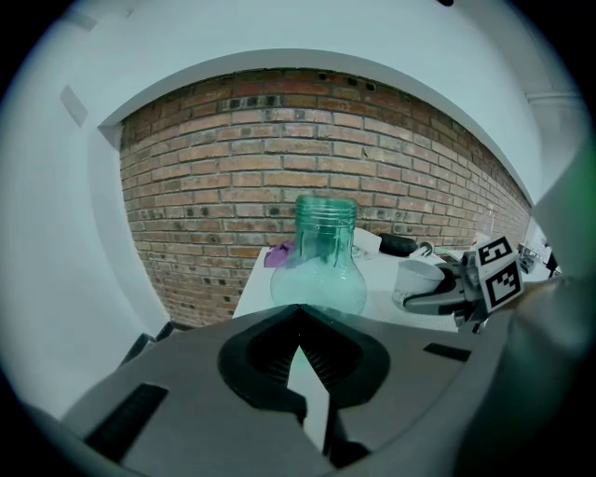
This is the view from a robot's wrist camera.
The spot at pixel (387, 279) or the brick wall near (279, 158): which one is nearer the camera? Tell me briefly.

Should be the spot at pixel (387, 279).

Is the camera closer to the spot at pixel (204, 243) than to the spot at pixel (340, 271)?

no

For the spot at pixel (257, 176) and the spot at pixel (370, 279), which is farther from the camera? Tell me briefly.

The spot at pixel (257, 176) sits farther back.

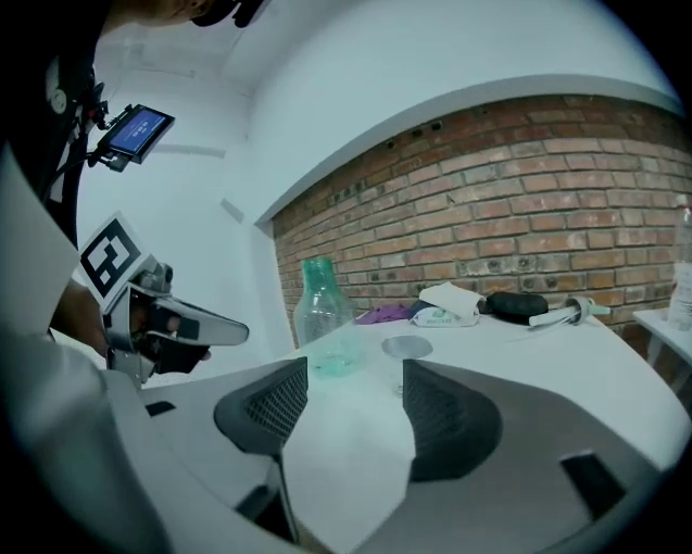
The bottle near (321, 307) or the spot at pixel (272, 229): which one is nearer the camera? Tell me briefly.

Should be the bottle near (321, 307).

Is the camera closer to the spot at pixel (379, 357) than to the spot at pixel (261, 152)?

yes

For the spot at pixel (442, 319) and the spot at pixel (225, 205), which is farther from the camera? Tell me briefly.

The spot at pixel (225, 205) sits farther back.

